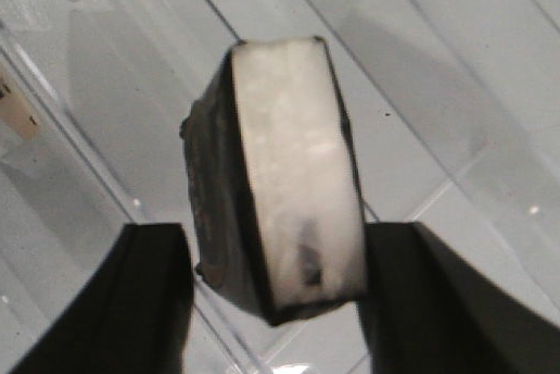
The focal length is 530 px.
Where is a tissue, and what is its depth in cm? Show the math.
Pixel: (287, 154)
Edges: (255, 42), (290, 321)
Size in the image = √((290 - 255)² + (321 - 42)²) = 281 px
Real size ≈ 5.4 cm
Depth = focal length · real size / size in the image = 530 · 5.4 / 281 = 10.2 cm
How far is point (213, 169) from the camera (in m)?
0.120
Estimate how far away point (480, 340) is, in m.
0.078
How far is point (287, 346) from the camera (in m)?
0.246
